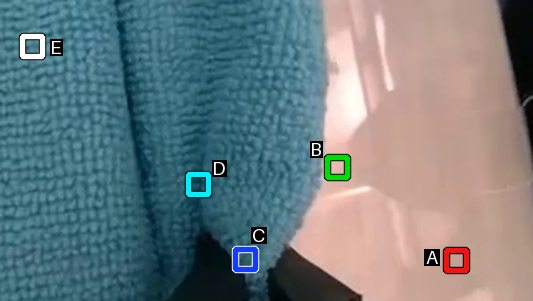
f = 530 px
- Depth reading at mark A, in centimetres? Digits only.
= 20.4
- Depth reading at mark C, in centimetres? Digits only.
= 9.1
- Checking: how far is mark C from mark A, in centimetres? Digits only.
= 13.7
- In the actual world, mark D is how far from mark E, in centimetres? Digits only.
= 4.4
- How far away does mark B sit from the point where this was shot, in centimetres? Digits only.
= 16.0
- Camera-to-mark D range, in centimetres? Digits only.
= 10.7
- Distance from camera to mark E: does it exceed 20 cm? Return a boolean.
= false
